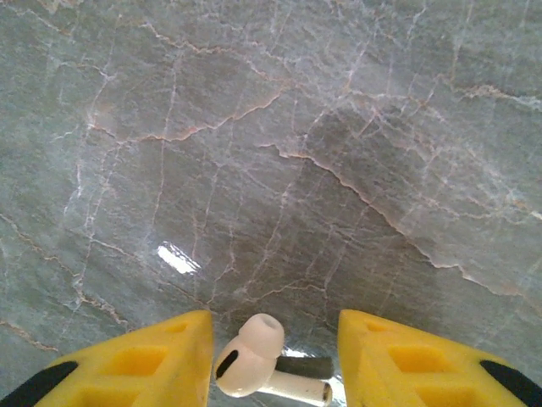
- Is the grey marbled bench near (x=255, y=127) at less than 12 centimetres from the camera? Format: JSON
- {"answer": true}
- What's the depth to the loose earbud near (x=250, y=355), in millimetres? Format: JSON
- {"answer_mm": 89}
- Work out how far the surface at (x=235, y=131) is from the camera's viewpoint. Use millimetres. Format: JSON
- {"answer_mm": 92}
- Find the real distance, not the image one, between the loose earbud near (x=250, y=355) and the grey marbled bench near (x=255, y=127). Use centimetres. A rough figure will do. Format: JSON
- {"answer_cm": 6}
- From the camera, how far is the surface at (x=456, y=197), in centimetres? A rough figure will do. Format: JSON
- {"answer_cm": 8}
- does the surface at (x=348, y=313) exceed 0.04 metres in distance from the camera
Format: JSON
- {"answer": true}
